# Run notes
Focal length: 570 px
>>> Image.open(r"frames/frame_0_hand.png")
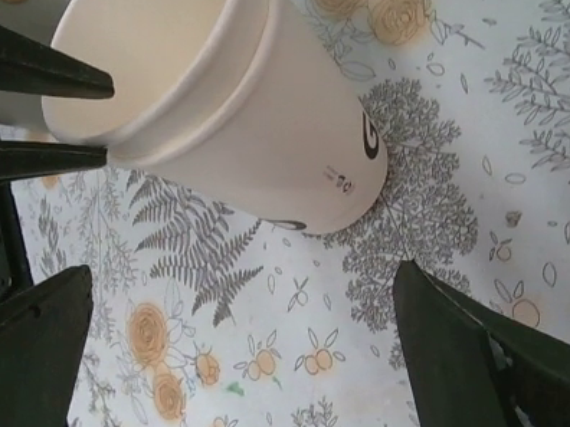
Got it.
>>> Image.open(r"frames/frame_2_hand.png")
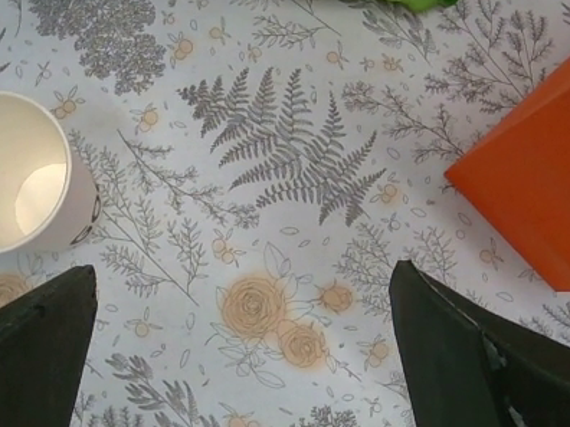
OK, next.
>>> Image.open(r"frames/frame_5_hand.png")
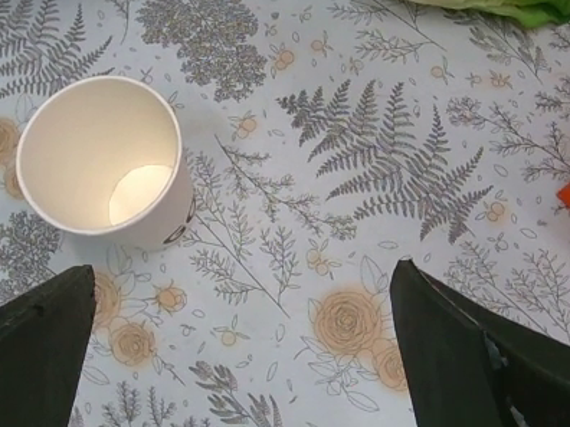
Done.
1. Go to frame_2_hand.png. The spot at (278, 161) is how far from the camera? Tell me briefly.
Close to 401 millimetres.
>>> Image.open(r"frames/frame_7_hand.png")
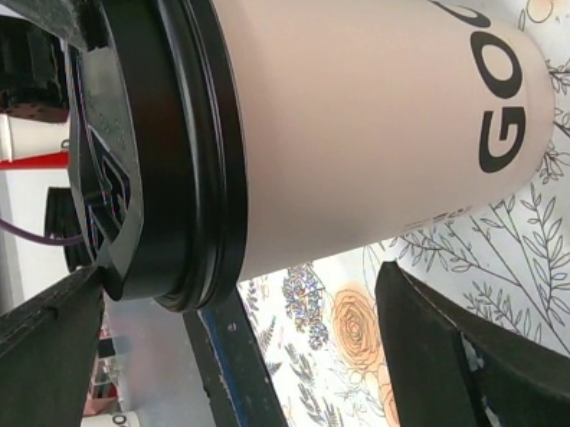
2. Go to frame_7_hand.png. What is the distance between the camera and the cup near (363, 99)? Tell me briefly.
The camera is 123 millimetres from the cup near (363, 99).
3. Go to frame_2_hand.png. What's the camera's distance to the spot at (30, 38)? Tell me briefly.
Around 409 millimetres.
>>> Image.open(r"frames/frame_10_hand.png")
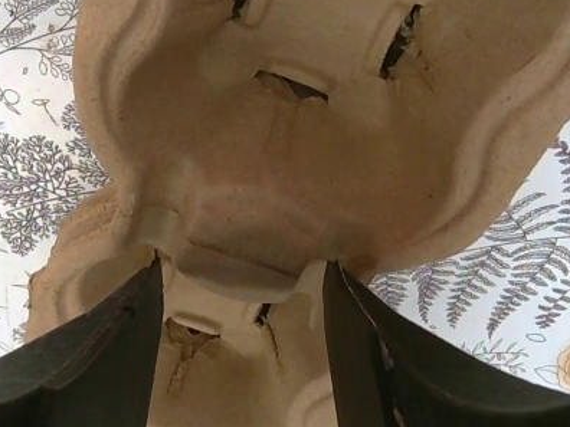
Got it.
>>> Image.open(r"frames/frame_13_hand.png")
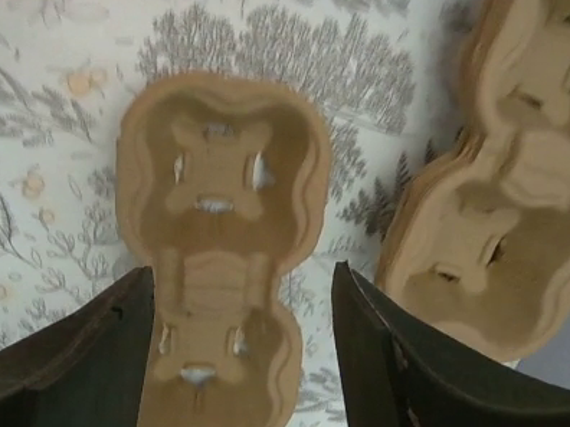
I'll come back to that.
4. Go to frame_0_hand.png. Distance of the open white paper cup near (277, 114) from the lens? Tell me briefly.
Close to 173 millimetres.
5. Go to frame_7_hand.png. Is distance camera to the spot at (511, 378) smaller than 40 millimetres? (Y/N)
N
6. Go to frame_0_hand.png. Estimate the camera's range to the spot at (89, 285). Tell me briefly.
Its depth is about 149 millimetres.
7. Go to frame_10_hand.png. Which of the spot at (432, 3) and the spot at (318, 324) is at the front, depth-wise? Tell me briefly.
The spot at (432, 3) is nearer.
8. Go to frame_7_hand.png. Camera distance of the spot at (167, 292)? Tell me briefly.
Roughly 124 millimetres.
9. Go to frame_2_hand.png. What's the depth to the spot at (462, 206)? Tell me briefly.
The camera is 401 millimetres from the spot at (462, 206).
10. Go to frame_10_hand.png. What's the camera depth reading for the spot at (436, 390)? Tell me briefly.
It's roughly 72 millimetres from the lens.
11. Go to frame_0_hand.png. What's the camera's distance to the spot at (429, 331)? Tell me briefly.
Maybe 126 millimetres.
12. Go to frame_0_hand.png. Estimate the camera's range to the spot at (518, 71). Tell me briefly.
Estimated at 229 millimetres.
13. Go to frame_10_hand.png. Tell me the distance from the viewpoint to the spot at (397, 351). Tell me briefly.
The camera is 91 millimetres from the spot at (397, 351).
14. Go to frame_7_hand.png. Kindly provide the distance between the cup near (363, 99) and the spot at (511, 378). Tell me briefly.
I get 65 millimetres.
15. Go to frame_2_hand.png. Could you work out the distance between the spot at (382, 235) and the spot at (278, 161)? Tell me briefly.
About 88 millimetres.
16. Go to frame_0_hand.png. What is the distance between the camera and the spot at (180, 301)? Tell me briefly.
340 millimetres.
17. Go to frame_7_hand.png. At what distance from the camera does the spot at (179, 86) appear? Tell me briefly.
Somewhere near 103 millimetres.
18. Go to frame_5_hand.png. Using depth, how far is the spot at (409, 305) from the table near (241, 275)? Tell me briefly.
Roughly 246 millimetres in a straight line.
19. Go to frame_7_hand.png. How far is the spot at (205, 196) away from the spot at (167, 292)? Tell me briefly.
Roughly 30 millimetres.
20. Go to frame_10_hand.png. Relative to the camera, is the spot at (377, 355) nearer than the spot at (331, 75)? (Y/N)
Y
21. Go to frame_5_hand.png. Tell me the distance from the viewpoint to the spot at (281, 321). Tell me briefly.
Maybe 368 millimetres.
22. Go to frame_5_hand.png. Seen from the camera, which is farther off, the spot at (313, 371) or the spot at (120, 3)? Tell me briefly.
The spot at (120, 3) is further away.
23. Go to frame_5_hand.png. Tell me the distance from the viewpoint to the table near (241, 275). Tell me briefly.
Roughly 377 millimetres from the viewpoint.
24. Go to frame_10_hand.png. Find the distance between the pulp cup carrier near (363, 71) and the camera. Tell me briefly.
It's 161 millimetres away.
